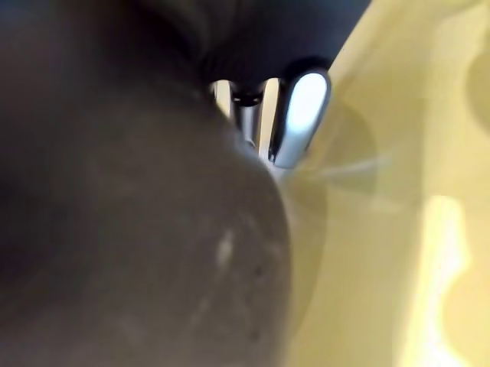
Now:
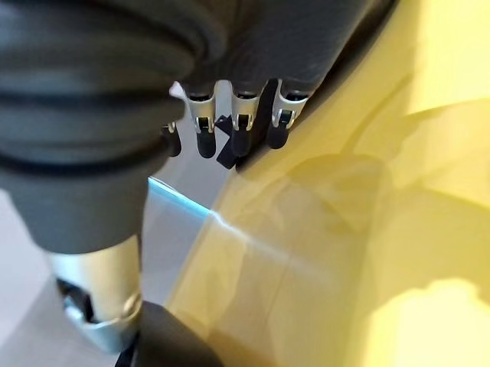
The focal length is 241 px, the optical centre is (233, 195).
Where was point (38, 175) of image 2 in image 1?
moved
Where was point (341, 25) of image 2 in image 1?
on the gripper
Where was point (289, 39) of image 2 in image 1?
moved
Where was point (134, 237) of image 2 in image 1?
on the gripper
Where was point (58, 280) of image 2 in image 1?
on the gripper
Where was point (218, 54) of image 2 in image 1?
on the gripper
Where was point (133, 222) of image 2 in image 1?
on the gripper
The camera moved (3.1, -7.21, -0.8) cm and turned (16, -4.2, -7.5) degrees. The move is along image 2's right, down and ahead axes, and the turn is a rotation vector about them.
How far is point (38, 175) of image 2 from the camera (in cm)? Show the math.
In image 1: it moved, so can't triangulate
Depth by eye ~ 5.1 cm
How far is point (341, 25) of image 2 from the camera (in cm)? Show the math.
In image 1: it moves with the camera, so can't triangulate
Depth by eye ~ 6.4 cm
